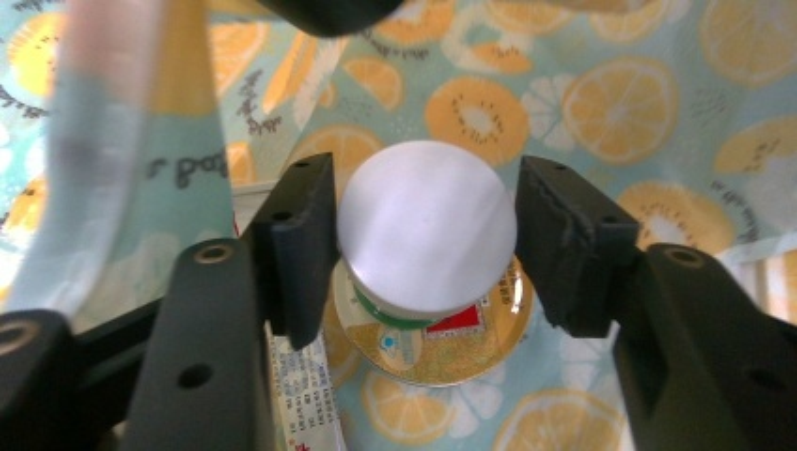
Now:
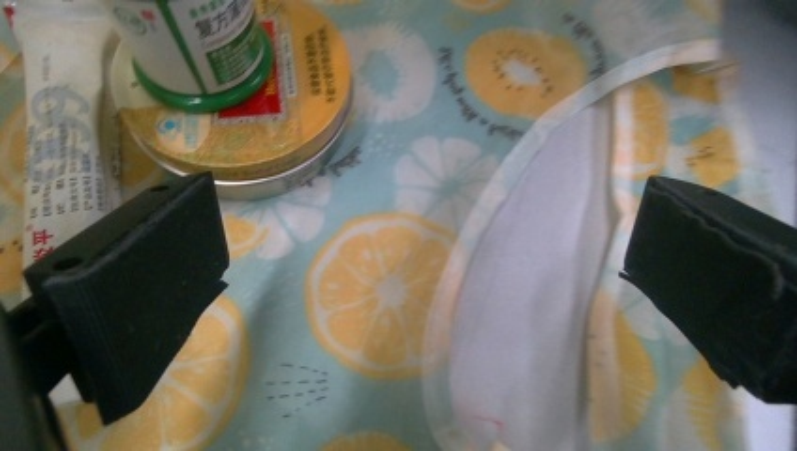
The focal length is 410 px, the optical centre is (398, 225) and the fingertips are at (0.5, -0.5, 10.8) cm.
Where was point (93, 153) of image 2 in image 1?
[324, 364]
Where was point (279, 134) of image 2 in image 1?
[480, 346]
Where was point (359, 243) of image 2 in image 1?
[534, 419]
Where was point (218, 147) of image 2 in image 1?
[432, 363]
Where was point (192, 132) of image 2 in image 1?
[408, 348]
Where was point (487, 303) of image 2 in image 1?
out of view
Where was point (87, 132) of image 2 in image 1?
[318, 345]
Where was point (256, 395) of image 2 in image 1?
out of view
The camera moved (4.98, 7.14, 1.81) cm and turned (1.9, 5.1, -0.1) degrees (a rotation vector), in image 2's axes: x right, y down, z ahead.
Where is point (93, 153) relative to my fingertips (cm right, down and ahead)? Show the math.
Same point in image 1: (324, 364)
Lens distortion: small
Without the rotation = (324, 364) rotated by (-1.9, -5.1, 0.1) degrees = (284, 382)
Parallax in y = 382 - 153 = 229 px
Pixels from centre = 382 - 225 = 157 px
Depth = (focal length × move down - pixels from centre × move ahead) / parallax = (410 × 7.14 - 157 × 1.81) / 229 = (2927.4 - 284.17) / 229 = 2643.23 / 229 = 11.5 cm
Right of the camera ≈ -8.7 cm
Down from the camera ≈ -2.1 cm
From the fingertips = (right, down, depth) - fingertips = (-8.7, -2.1, 11.5) - (0.5, -0.5, 10.8) = (-9.2, -1.6, 0.7) cm
Between the fingers? no
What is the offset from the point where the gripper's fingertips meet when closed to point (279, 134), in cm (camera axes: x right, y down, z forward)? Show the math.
Same point in image 1: (480, 346)
Lens distortion: small
Without the rotation = (480, 346) rotated by (-1.9, -5.1, 0.1) degrees = (443, 359)
Parallax in y = 359 - 134 = 225 px
Pixels from centre = 359 - 225 = 134 px
Depth = (focal length × move down - pixels from centre × move ahead) / parallax = (410 × 7.14 - 134 × 1.81) / 225 = (2927.4 - 242.54) / 225 = 2684.86 / 225 = 11.9 cm
Right of the camera = (x - centre x) × depth / focal length = (279 - 398) × 11.9 / 410 = -3.5 cm
Down from the camera = (y - centre y) × depth / focal length = (134 - 225) × 11.9 / 410 = -2.6 cm
From the fingertips = (right, down, depth) - fingertips = (-3.5, -2.6, 11.9) - (0.5, -0.5, 10.8) = (-4.0, -2.1, 1.1) cm
Between the fingers? no
